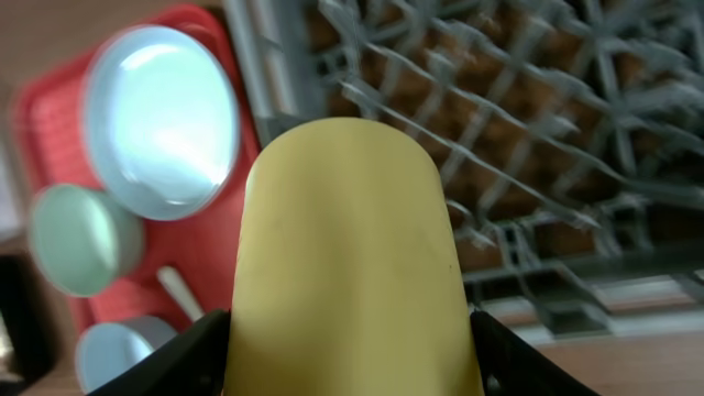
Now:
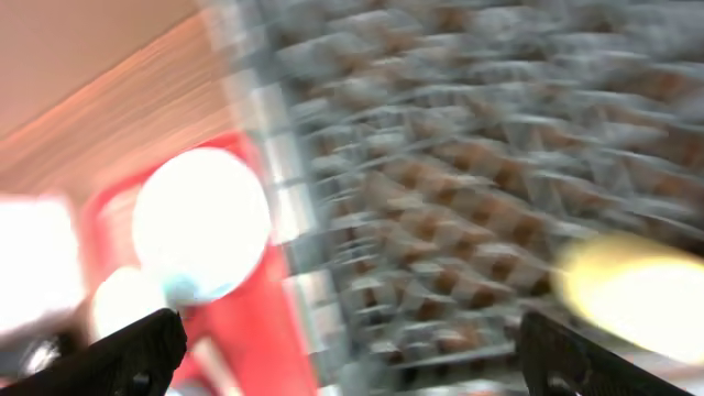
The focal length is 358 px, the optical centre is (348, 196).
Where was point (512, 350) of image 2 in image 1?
[546, 267]
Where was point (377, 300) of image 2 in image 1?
hidden
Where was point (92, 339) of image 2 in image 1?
[35, 271]
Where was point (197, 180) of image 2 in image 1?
[150, 71]
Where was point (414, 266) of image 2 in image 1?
hidden
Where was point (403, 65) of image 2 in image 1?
out of view
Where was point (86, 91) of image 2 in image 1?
out of view
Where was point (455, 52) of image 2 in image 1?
out of view
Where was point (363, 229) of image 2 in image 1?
hidden
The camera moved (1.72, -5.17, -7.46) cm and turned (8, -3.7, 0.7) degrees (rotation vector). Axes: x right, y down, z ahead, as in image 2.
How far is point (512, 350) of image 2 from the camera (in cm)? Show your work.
Match in image 1: (546, 267)
Lens distortion: small
With the camera's turn undone = (546, 267) rotated by (-8, 3.7, -0.7) degrees = (587, 322)
Shift in x = 587 - 512 = 75 px
Pixels from centre = 587 - 348 = 239 px
Depth = (focal length * move right - pixels from centre * move ahead) / shift = (358 * 1.72 - 239 * (-7.46)) / 75 = (615.76 - (-1782.94)) / 75 = 2398.7 / 75 = 32.0 cm
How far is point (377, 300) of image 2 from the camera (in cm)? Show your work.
Match in image 1: hidden, so can't triangulate
Depth: about 36.9 cm
